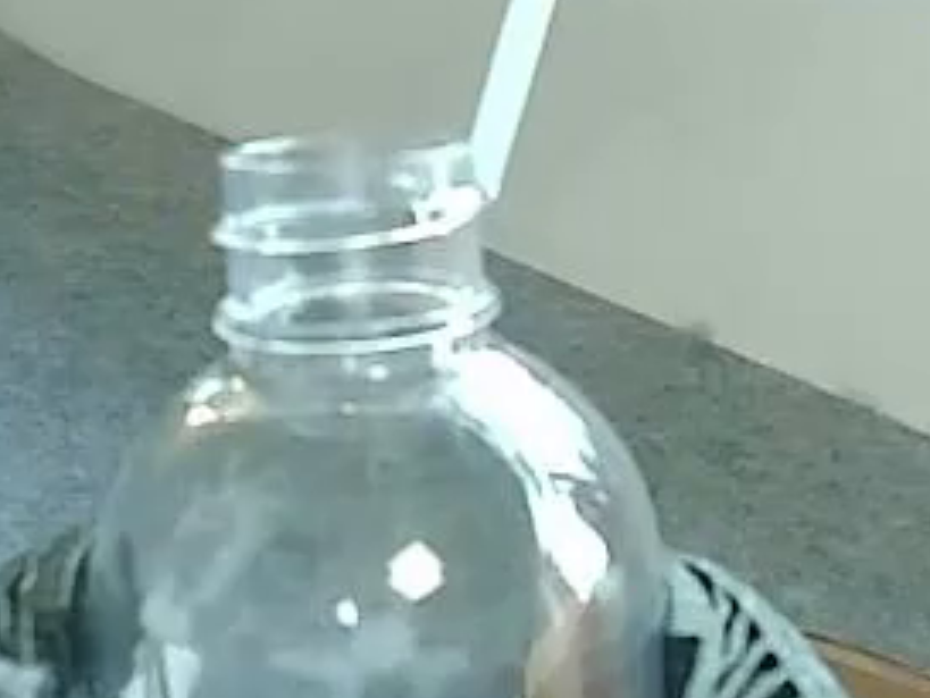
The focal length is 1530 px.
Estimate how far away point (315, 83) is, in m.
0.655
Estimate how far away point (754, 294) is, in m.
0.555
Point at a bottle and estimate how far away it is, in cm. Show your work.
Position in the image: (373, 560)
Edge pixels: (94, 624), (663, 612)
Apparent size = sqrt((663 - 94)^2 + (624 - 612)^2) = 569 px
True size ≈ 4.1 cm
Distance = focal length * true size / apparent size = 1530 * 4.1 / 569 = 11.0 cm
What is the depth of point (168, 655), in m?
0.107
